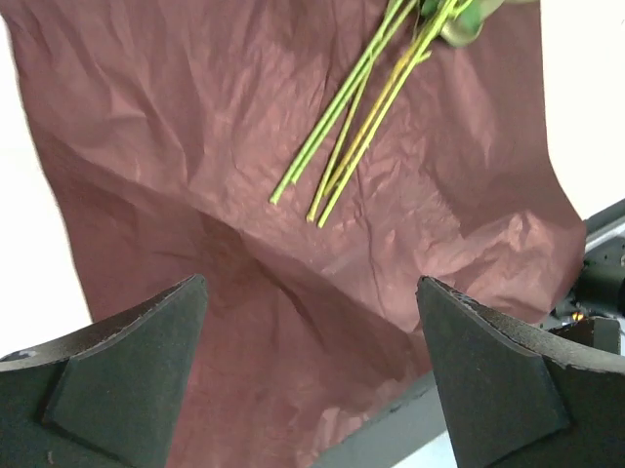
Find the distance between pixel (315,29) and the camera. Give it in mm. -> About 334 mm.
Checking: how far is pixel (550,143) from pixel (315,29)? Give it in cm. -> About 32.4 cm.
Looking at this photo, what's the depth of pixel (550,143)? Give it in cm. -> About 46.6 cm.
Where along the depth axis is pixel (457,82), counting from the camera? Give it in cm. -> About 40.2 cm.
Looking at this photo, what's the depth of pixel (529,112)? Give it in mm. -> About 446 mm.
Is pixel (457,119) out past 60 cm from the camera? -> No.
